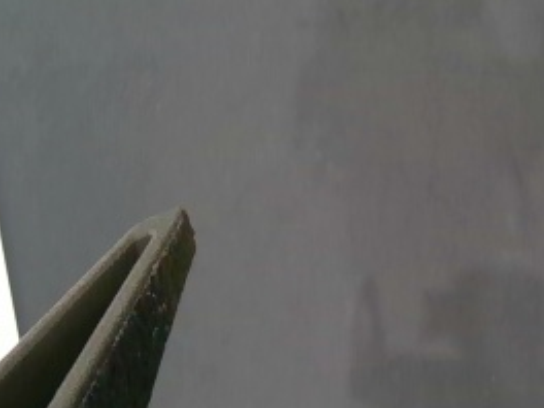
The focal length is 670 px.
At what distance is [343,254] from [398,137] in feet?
0.221

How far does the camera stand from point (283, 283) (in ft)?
1.173

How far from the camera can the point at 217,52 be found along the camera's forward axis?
1.233 feet

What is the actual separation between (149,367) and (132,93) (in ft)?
0.975

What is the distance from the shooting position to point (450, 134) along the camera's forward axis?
13.21 inches

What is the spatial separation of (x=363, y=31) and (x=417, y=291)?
0.453ft

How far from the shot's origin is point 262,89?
36.7 cm

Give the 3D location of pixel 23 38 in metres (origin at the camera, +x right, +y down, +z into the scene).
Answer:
(-0.134, -0.091, 0.410)

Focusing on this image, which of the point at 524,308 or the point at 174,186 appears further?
the point at 174,186

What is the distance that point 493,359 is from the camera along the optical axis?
1.054 ft

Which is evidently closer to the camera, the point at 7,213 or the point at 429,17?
the point at 429,17

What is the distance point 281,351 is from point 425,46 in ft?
0.578

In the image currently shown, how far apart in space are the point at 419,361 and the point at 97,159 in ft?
0.678

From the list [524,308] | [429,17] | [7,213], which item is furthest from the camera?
[7,213]

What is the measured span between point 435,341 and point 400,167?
9.1 centimetres

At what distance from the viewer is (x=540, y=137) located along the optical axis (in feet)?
1.055

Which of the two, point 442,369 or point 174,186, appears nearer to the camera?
point 442,369

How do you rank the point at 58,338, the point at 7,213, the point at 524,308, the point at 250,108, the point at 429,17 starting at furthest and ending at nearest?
the point at 7,213 → the point at 250,108 → the point at 429,17 → the point at 524,308 → the point at 58,338

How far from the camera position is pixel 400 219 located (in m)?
0.341

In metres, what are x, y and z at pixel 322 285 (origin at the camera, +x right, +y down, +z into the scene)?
(0.028, 0.043, 0.351)

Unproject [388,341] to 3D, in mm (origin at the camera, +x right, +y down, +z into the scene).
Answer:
(61, 71, 338)

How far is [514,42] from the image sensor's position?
32.9 cm

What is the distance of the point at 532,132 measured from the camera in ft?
1.059
